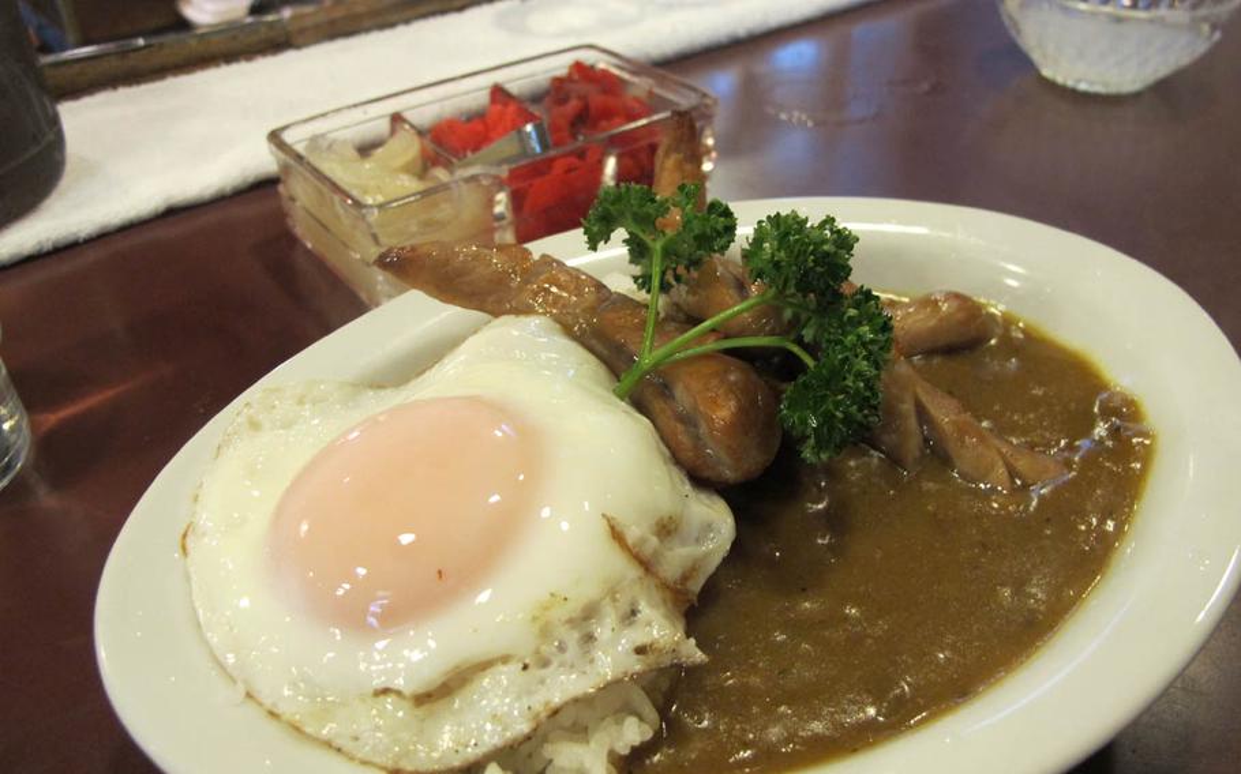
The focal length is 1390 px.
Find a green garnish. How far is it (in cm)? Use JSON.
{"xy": [790, 288], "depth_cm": 24.2}
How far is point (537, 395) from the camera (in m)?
0.24
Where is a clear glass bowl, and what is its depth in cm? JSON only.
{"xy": [464, 181], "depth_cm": 33.8}
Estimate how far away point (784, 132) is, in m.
0.43
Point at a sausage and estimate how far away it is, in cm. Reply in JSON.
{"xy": [611, 330], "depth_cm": 25.8}
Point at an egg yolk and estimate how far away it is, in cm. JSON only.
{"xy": [404, 513], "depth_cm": 22.1}
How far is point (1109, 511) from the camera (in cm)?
23.9
